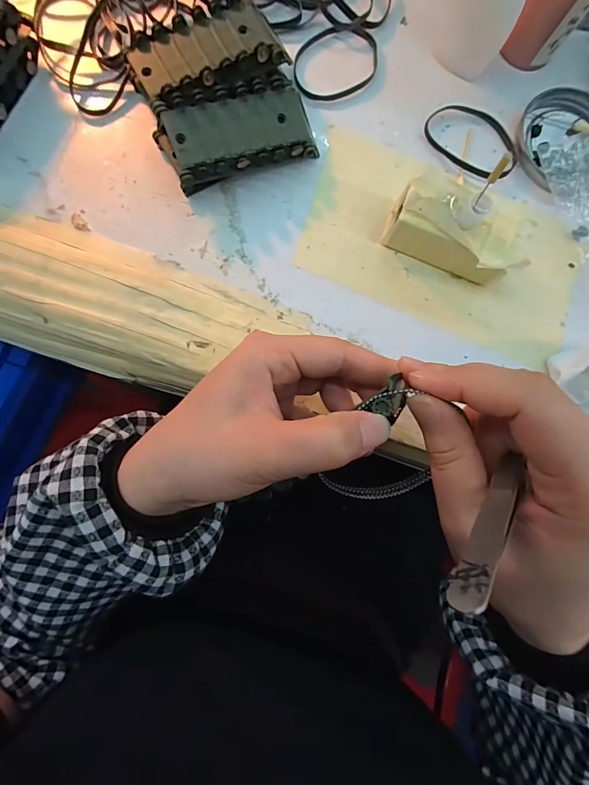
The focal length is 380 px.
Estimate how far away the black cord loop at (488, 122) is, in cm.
27.1
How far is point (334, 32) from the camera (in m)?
0.266
